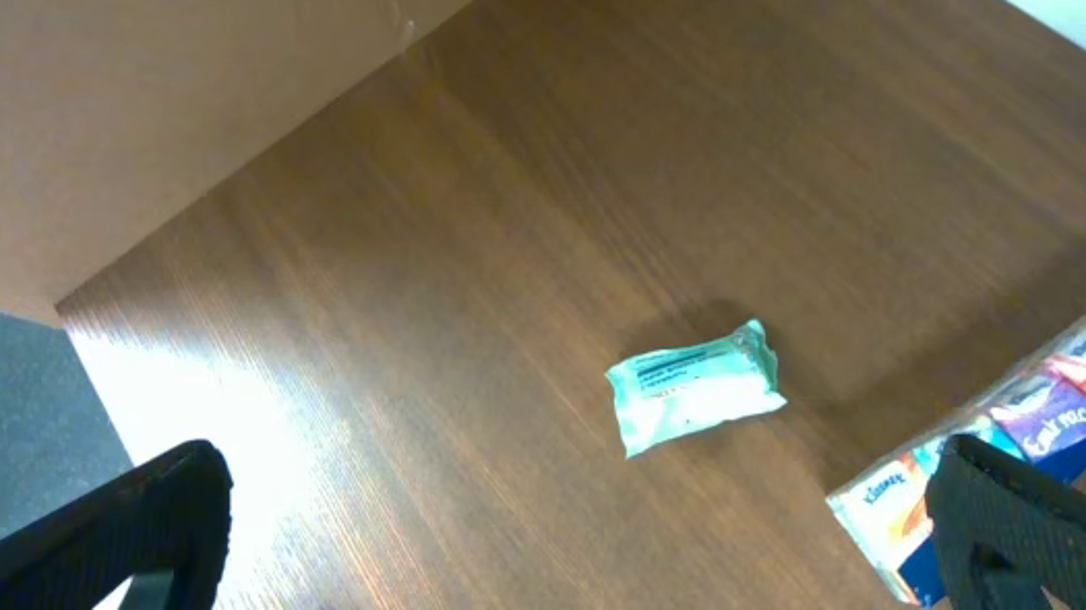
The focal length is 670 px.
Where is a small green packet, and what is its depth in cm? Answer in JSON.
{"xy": [689, 389], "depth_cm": 45.1}
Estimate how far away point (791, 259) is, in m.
0.523
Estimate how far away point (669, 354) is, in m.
0.470
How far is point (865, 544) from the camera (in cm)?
40.5
